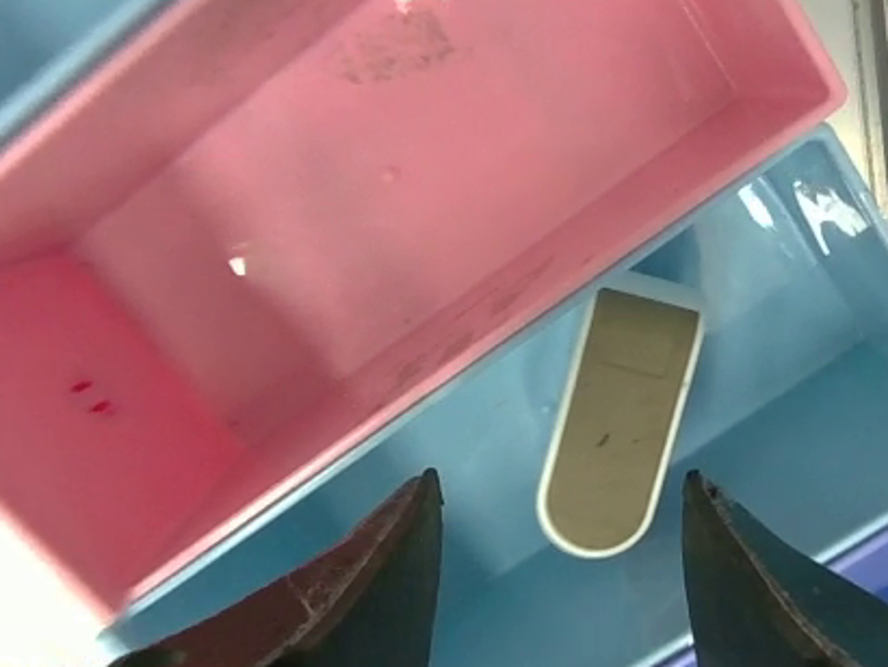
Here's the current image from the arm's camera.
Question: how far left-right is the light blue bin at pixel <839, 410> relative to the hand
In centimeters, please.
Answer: right 7.1

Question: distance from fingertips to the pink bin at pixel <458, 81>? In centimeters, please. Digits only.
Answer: 11.2

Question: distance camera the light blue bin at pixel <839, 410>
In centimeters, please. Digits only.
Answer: 21.7

